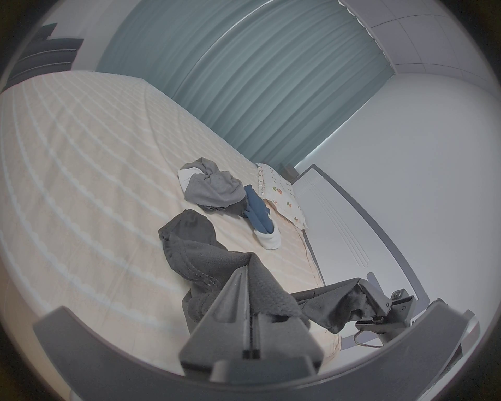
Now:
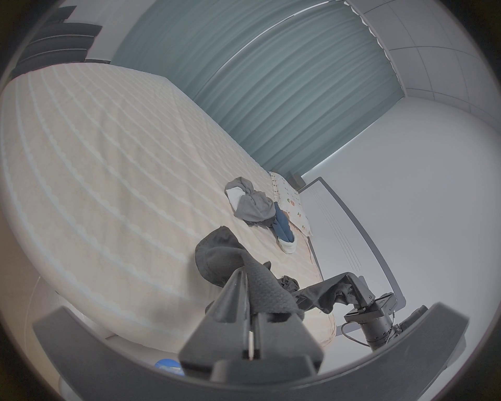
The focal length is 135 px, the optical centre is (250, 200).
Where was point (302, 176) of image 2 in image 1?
[295, 167]
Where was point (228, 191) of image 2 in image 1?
[181, 171]
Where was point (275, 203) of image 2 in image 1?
[247, 186]
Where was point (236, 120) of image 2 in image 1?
[217, 114]
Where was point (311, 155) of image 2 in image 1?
[303, 143]
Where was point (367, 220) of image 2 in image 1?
[370, 204]
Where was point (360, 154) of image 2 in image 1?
[355, 134]
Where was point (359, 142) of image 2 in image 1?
[353, 124]
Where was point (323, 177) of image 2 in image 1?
[317, 164]
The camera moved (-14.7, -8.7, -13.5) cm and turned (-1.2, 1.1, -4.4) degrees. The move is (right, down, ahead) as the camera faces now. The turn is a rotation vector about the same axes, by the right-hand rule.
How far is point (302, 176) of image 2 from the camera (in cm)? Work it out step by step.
Match in image 1: (295, 167)
Lens distortion: small
Corrected for the turn = (295, 167) rotated by (1.2, -1.1, 4.4) degrees = (295, 168)
Shift in y = 168 - 176 = -8 px, too small to triangulate
Estimated depth: about 184.7 cm
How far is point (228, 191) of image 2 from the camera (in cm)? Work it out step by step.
Match in image 1: (181, 171)
Lens distortion: too large to triangulate
Estimated depth: about 55.3 cm
